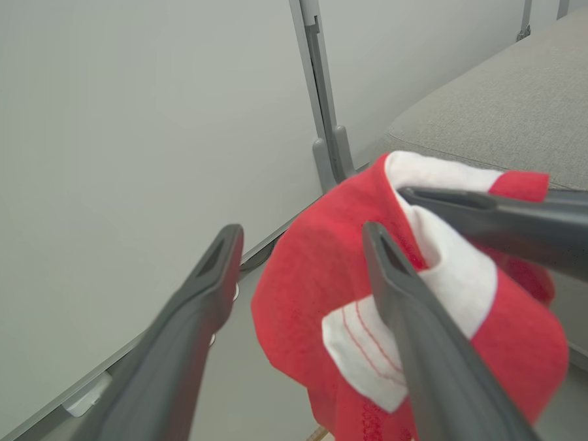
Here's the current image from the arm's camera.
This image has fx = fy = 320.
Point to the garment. <311, 277>
